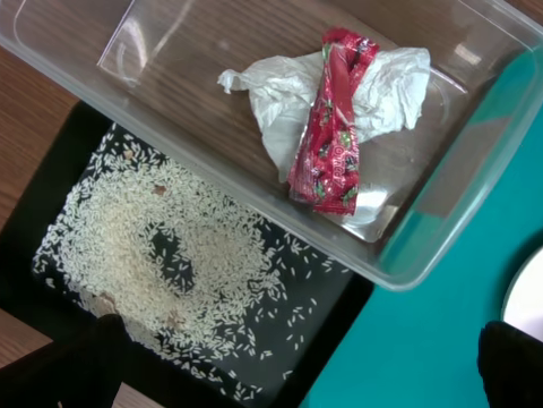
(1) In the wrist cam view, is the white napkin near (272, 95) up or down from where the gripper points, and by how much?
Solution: 1.0 in up
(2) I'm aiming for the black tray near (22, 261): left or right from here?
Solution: Left
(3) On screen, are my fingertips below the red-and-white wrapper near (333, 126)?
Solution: Yes
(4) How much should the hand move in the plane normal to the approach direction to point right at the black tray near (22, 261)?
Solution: 9.6 in left / 4.2 in down
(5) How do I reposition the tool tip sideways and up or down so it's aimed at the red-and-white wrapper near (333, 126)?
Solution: 0.8 in right / 0.3 in up
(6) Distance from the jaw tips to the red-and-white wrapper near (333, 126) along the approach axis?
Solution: 7.3 in
